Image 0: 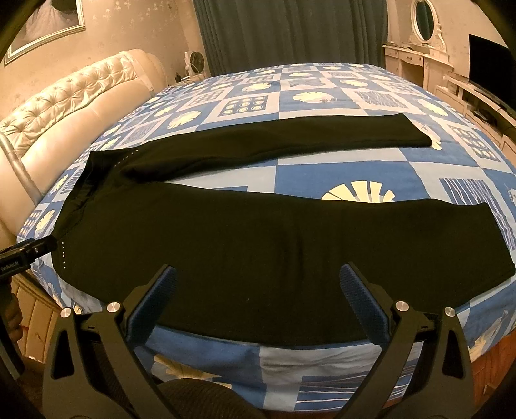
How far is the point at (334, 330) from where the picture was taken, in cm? 12.7 cm
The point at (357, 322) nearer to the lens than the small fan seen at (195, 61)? Yes
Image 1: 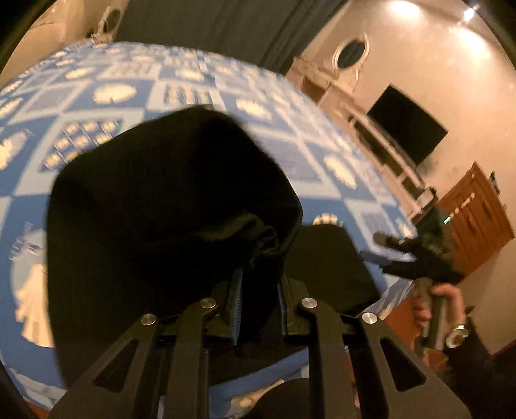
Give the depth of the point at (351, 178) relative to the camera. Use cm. 58.7 cm
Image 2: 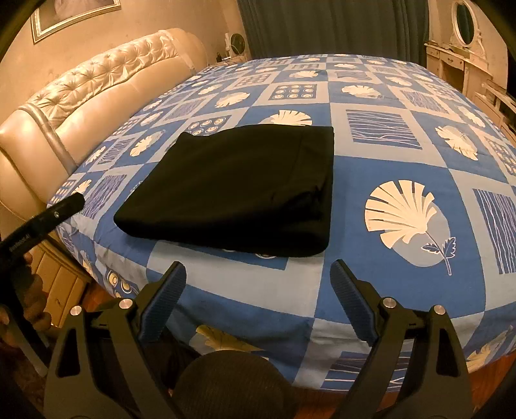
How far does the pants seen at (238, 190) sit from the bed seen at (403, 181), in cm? 23.7 cm
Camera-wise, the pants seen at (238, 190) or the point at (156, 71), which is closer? The pants seen at (238, 190)
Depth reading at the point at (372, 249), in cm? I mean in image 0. 16.9 cm
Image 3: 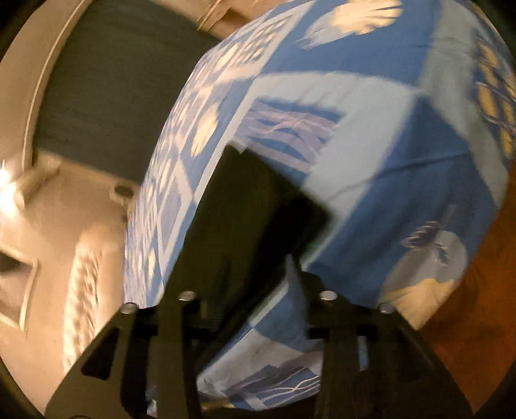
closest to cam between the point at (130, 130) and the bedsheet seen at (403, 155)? The bedsheet seen at (403, 155)
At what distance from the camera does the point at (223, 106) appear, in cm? 35.7 cm
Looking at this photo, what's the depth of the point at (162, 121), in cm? 243.4 cm
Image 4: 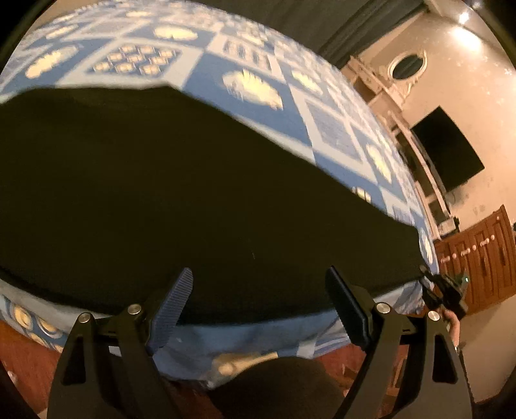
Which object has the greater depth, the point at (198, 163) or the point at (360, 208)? The point at (360, 208)
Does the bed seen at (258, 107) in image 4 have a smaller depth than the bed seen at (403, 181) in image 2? No
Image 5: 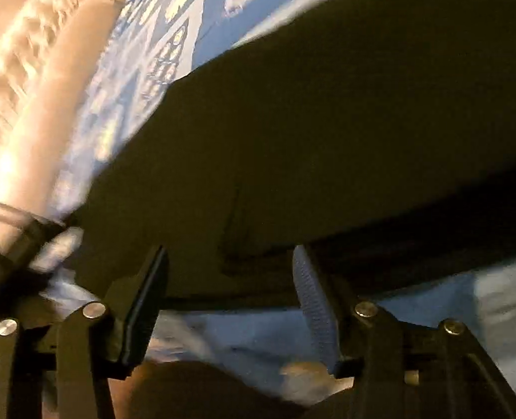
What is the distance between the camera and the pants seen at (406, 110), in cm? 13.2 cm
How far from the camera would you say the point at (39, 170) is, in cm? 90.8 cm
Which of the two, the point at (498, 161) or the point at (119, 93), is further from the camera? The point at (119, 93)
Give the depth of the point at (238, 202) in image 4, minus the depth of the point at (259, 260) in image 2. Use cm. -3.8 cm
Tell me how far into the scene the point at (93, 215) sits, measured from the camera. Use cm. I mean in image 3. 194.7 cm
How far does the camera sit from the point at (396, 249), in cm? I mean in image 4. 29.7 cm
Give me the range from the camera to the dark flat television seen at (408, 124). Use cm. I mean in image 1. 135.4 cm
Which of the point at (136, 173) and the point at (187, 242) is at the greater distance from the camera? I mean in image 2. The point at (136, 173)
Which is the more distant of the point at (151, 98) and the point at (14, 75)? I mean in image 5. The point at (14, 75)
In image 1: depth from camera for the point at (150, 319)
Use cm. 6.1 cm
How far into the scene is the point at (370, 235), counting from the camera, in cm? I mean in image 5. 13.4 cm
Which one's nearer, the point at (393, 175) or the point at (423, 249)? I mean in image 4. The point at (423, 249)
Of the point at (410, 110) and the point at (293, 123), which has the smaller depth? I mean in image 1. The point at (293, 123)
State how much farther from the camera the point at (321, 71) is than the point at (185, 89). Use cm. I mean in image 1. 175.6 cm
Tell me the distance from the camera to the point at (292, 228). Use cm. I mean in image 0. 20.5 cm
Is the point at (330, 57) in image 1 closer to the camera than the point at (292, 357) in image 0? No
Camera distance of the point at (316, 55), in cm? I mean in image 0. 205.5 cm
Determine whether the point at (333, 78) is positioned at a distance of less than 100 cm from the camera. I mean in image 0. Yes
